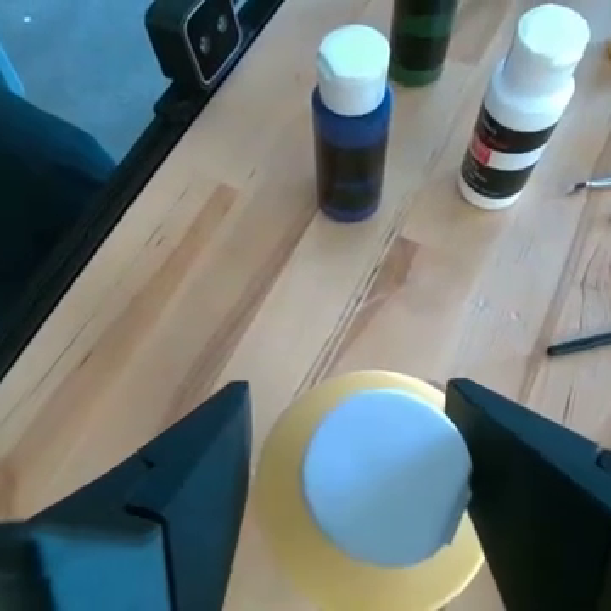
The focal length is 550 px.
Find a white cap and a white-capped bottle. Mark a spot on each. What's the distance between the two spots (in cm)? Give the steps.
White cap: pixel (353, 50), depth ≈ 20.5 cm
White-capped bottle: pixel (530, 90), depth ≈ 21.5 cm
Offset across the image ≈ 7.1 cm
Depth offset = 21.5 - 20.5 = 1.0 cm
Straight-line distance = sqrt(offset across the image^2 + depth offset^2) = sqrt(7.1^2 + 1.0^2) = 7.2 cm
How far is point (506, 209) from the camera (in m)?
0.29
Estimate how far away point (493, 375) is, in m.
0.26
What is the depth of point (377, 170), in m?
0.26
